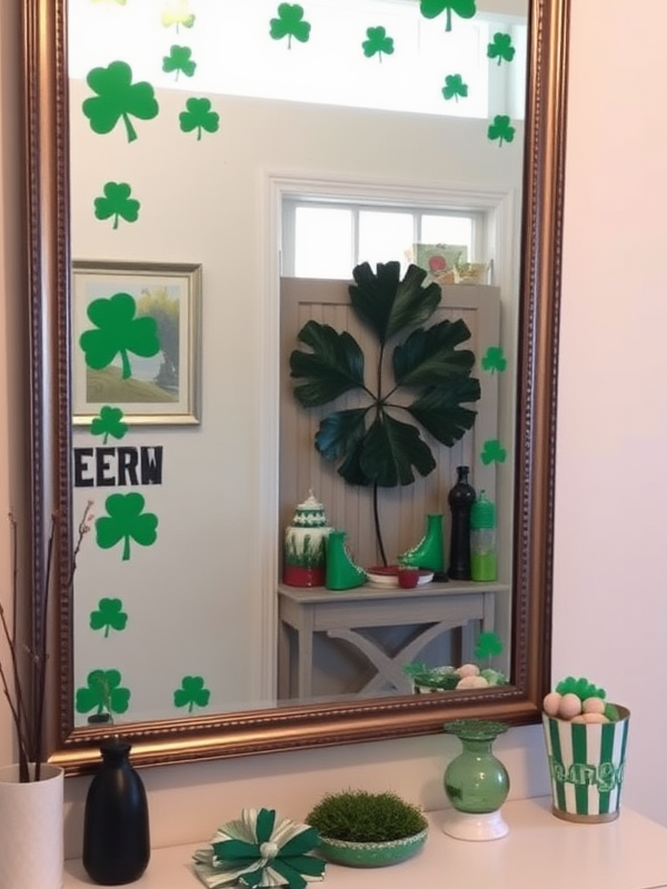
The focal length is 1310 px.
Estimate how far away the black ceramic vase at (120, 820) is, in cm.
170.0
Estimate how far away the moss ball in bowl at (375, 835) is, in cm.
180.5
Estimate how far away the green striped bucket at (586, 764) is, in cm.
198.8
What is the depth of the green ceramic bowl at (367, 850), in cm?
178.4
